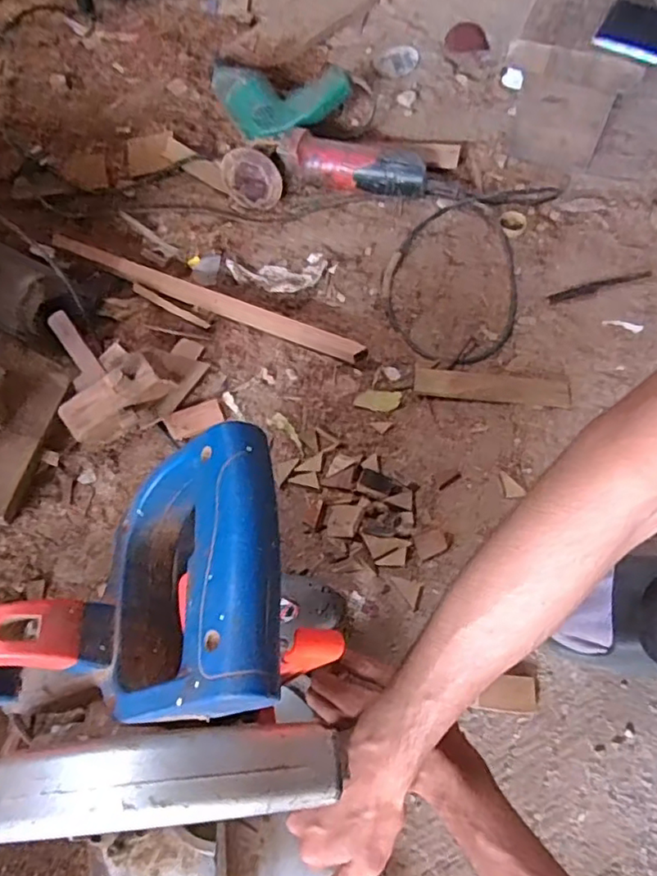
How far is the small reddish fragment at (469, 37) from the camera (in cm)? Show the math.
Endpoints: (443, 43), (489, 43)
Actual span: about 7.7 cm
Span in pixels = 489 - 443 = 46 px
Focal length: about 600 px
Distance from the camera = focal length * actual span / span in pixels = 600 * 7.7 / 46 = 100.4 cm
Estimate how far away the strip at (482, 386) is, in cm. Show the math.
Endpoints: (413, 379), (570, 395)
Actual span: about 19.3 cm
Span in pixels = sqrt((570 - 413)^2 + (395 - 379)^2) = 158 px
Distance from the camera = focal length * actual span / span in pixels = 600 * 19.3 / 158 = 73.3 cm
